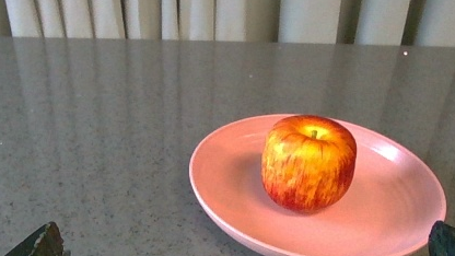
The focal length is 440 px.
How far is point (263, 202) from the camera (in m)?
0.347
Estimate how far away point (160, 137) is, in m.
0.448
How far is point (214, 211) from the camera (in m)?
0.305
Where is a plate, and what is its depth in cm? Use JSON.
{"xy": [396, 218], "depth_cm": 33.0}
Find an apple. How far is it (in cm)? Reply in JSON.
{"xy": [308, 161], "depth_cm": 29.8}
